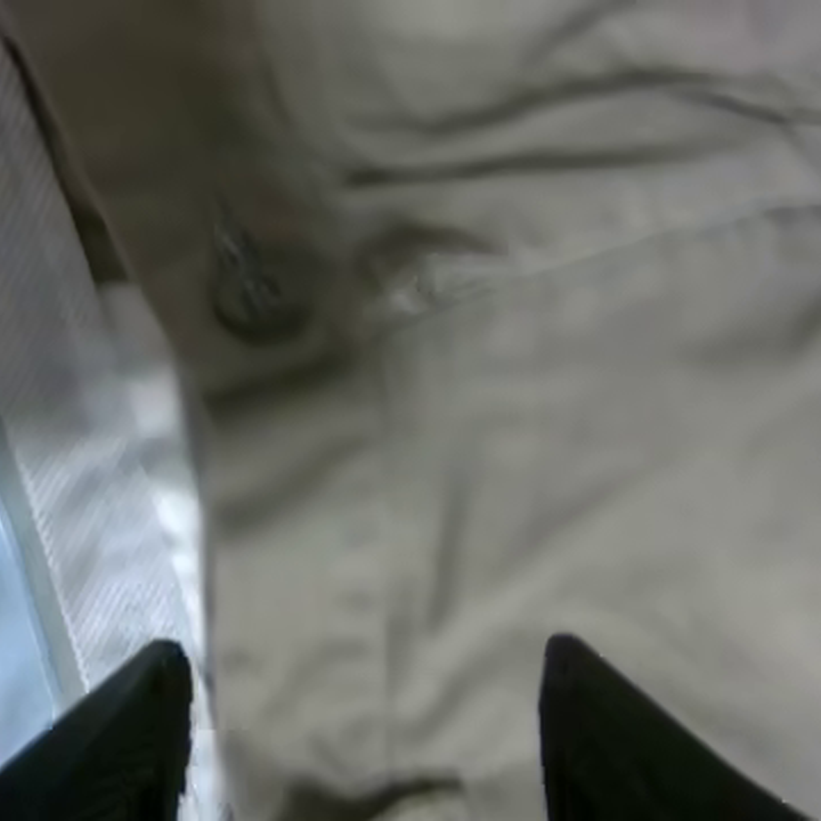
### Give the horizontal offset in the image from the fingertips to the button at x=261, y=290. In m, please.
left: 0.016 m

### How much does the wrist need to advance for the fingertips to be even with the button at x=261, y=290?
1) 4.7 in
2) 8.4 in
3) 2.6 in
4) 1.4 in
3

